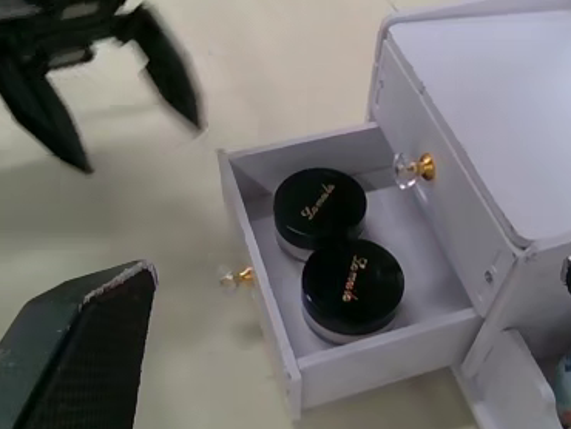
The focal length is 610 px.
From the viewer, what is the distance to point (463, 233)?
0.27 m

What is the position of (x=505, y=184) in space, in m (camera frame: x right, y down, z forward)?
(0.091, -0.013, 0.247)

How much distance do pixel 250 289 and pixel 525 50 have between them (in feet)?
0.64

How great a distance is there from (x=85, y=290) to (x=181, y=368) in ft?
0.82

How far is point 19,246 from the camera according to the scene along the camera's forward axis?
36.7 cm

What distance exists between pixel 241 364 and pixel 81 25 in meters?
0.19

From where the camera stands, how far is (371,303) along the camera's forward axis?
0.972 ft

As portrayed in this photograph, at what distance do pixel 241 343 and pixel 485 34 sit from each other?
210 millimetres

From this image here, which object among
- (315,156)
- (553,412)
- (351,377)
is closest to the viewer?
(553,412)

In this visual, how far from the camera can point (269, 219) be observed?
1.202ft

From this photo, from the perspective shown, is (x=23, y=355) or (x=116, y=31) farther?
(x=116, y=31)

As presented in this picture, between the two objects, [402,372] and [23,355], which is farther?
[402,372]

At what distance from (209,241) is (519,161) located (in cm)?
19.2

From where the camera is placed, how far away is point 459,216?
0.887 ft

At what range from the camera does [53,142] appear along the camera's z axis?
0.27 m

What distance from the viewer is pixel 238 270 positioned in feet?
1.18

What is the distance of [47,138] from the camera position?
0.899ft

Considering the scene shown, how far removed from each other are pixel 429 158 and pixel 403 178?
16 mm

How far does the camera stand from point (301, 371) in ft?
0.87

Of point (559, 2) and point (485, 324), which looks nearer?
point (485, 324)

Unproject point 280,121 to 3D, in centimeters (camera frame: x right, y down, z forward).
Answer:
(-0.4, -6.8, 44.5)

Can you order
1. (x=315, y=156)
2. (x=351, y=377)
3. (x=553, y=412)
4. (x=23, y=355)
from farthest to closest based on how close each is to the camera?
(x=315, y=156), (x=351, y=377), (x=553, y=412), (x=23, y=355)

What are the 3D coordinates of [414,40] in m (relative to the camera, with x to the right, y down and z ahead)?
(0.066, -0.089, 0.310)
